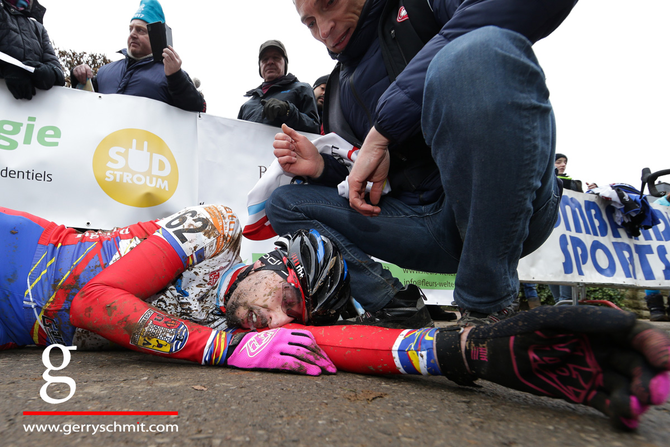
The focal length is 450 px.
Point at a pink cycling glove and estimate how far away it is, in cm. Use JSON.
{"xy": [279, 352], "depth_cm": 92.2}
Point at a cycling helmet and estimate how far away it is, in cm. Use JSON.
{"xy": [307, 276], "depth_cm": 107.4}
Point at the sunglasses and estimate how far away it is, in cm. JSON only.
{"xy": [292, 302], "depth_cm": 106.0}
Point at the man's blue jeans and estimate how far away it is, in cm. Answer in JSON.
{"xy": [473, 174], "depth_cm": 89.3}
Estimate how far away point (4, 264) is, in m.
1.044
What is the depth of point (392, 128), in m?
0.987
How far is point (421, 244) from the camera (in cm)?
120.6
